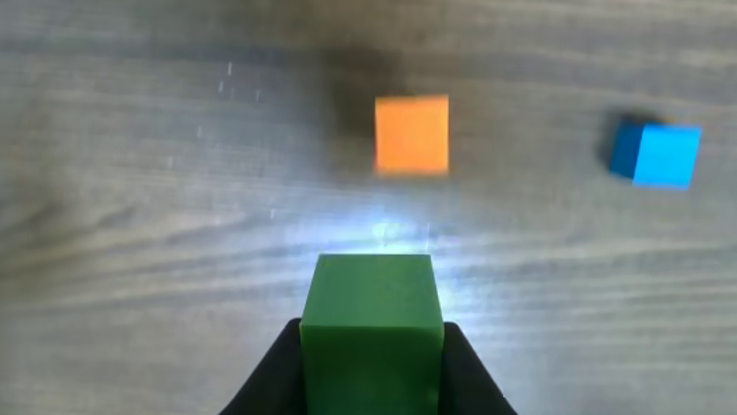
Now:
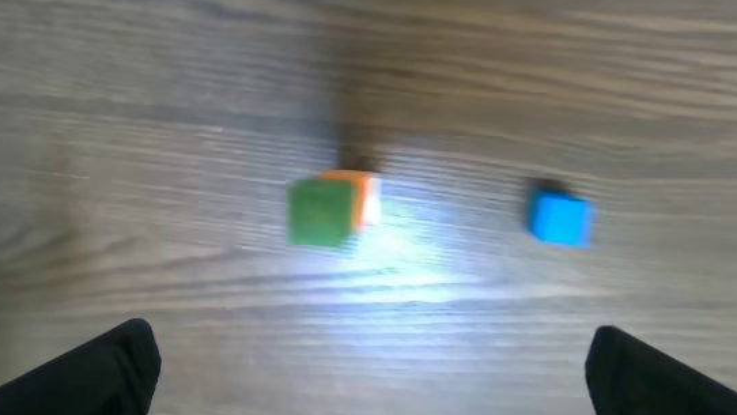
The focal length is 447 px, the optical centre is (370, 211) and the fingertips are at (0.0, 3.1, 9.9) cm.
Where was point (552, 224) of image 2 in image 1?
[650, 161]
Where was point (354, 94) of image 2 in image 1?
[396, 15]
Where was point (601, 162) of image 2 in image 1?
[699, 86]
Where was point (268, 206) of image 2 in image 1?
[295, 158]
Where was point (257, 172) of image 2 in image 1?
[280, 118]
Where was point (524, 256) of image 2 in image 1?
[605, 205]
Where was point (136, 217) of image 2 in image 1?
[134, 181]
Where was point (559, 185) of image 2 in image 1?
[649, 115]
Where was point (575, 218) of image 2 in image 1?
[680, 152]
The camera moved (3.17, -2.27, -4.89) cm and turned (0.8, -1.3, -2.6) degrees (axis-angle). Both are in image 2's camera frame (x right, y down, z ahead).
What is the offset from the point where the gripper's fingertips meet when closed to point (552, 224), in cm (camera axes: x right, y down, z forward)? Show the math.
Match in image 1: (650, 161)
Lens distortion: small
With the camera's turn undone = (650, 161) rotated by (-0.8, 1.3, 2.6) degrees = (666, 180)
Parallax in x = 666 - 552 = 114 px
Pixels from centre = 666 - 370 = 296 px
Depth = (focal length * move right - pixels from centre * move ahead) / parallax = (447 * 3.17 - 296 * (-4.89)) / 114 = (1416.99 - (-1447.44)) / 114 = 2864.43 / 114 = 25.1 cm
Right of the camera = (x - centre x) * depth / focal length = (552 - 370) * 25.1 / 447 = 10.2 cm
Down from the camera = (y - centre y) * depth / focal length = (224 - 211) * 25.1 / 447 = 0.7 cm
From the fingertips = (right, down, depth) - fingertips = (10.2, 0.7, 25.1) - (0.0, 3.1, 9.9) = (10.2, -2.4, 15.2) cm
If I closed now, would that point be between the fingertips? no
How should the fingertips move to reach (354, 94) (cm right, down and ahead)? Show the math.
Match in image 1: (396, 15)
Lens distortion: small
With the camera's turn undone = (396, 15) rotated by (-0.8, 1.3, 2.6) degrees = (415, 24)
Parallax in y = 24 - 94 = -70 px
Pixels from centre = 24 - 211 = -187 px
Depth = (focal length * move down - pixels from centre * move ahead) / parallax = (447 * (-2.27) - (-187) * (-4.89)) / (-70) = (-1014.69 - 914.43) / (-70) = -1929.12 / (-70) = 27.6 cm
Right of the camera = (x - centre x) * depth / focal length = (354 - 370) * 27.6 / 447 = -1.0 cm
Down from the camera = (y - centre y) * depth / focal length = (94 - 211) * 27.6 / 447 = -7.2 cm
From the fingertips = (right, down, depth) - fingertips = (-1.0, -7.2, 27.6) - (0.0, 3.1, 9.9) = (-1.0, -10.3, 17.7) cm
If I closed now, would that point be between the fingertips? no
